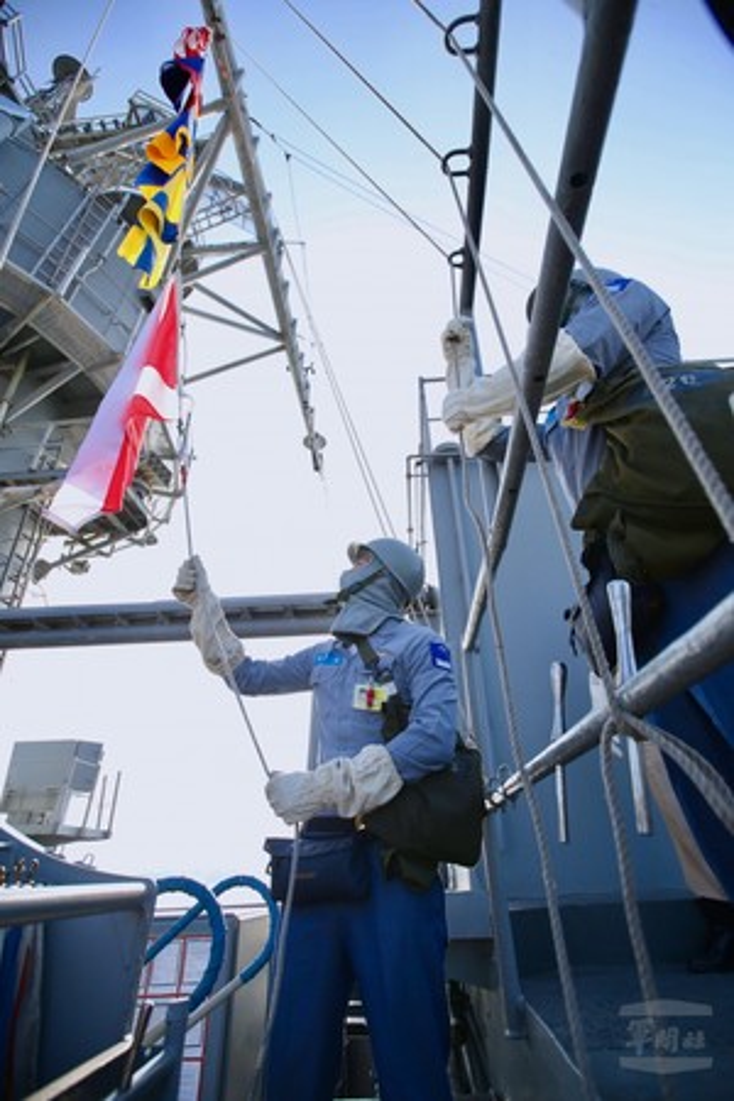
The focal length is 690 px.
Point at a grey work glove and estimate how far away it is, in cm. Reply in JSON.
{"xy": [336, 786], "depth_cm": 150.3}
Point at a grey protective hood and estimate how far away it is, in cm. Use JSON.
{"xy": [368, 600], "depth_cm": 192.7}
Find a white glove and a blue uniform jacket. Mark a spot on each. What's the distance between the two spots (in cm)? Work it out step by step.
White glove: pixel (505, 392), depth ≈ 127.7 cm
Blue uniform jacket: pixel (346, 698), depth ≈ 176.9 cm
Gap across the image ≈ 73.6 cm
Depth gap = 176.9 − 127.7 = 49.2 cm
Distance = √(gap across the image² + depth gap²) = √(73.6² + 49.2²) = 88.5 cm
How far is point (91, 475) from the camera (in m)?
2.101
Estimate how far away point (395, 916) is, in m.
1.463
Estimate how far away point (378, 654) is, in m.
1.777
